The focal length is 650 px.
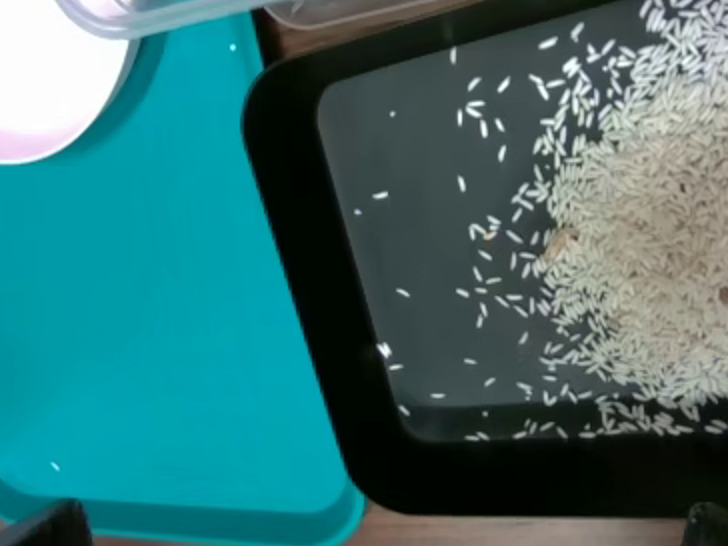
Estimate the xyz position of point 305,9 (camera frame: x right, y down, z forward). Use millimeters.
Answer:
(-22, -101, 253)

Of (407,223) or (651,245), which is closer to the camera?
(651,245)

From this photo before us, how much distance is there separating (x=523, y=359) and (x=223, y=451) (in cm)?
17.7

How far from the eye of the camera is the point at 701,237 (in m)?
0.225

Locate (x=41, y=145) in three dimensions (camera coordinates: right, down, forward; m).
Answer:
(-0.154, -0.061, 0.315)

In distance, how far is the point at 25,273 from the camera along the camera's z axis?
0.363 meters

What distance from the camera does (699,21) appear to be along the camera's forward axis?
206mm

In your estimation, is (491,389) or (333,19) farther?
(491,389)

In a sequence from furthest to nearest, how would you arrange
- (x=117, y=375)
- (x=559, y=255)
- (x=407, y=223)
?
(x=117, y=375) > (x=407, y=223) > (x=559, y=255)

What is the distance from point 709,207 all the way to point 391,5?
134 millimetres

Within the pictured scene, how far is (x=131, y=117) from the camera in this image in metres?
0.303

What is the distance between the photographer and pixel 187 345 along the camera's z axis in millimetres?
336

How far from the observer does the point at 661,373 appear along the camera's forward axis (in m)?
0.247

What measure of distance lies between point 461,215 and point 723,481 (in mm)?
143

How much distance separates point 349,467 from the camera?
0.912 feet

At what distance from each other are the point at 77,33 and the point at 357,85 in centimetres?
13.3

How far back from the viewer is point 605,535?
28.0 centimetres

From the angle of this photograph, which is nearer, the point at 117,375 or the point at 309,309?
the point at 309,309

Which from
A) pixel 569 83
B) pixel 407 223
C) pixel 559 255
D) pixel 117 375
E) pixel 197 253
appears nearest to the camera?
pixel 569 83

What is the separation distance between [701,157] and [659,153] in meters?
0.013

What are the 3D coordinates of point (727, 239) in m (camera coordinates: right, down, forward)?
(0.127, -0.012, 0.222)

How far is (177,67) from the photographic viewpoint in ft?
0.936

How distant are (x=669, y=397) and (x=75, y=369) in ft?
1.024
